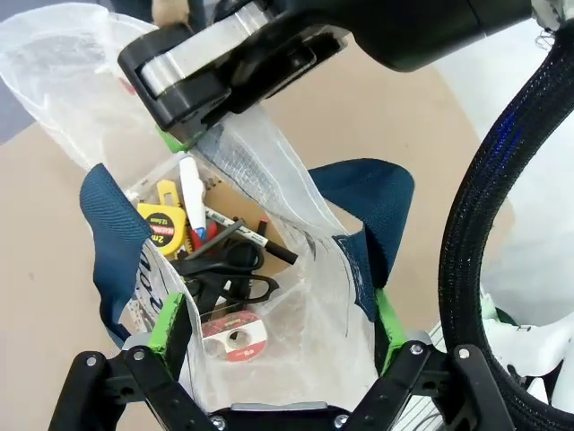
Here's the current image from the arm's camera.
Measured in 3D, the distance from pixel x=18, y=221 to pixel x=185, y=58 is 43.3 cm.
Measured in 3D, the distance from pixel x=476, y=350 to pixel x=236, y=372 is 35.8 cm.
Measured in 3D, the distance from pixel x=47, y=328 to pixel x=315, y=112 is 51.2 cm.
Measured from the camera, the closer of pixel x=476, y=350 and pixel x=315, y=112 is pixel x=476, y=350.
